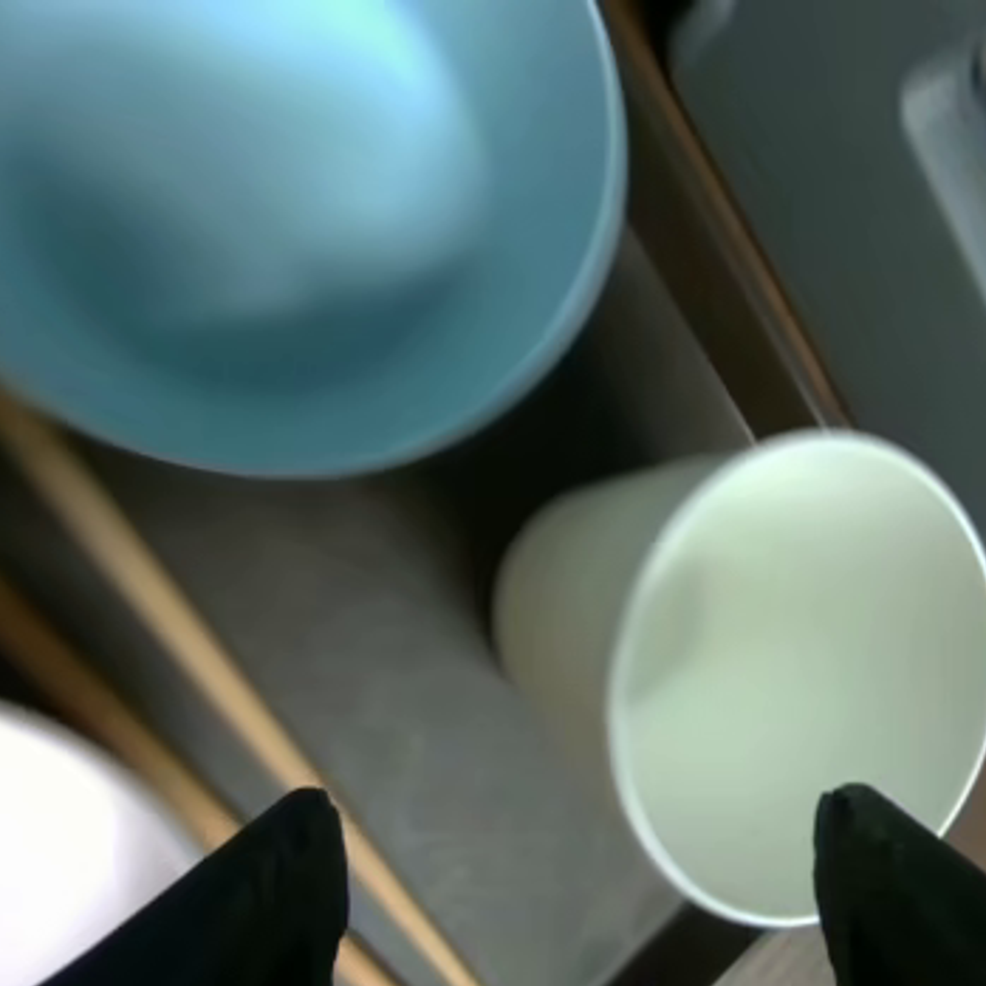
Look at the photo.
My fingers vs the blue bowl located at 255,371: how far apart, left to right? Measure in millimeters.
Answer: left 63 millimeters
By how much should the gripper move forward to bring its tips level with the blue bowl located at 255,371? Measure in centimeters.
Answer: ~10.6 centimeters
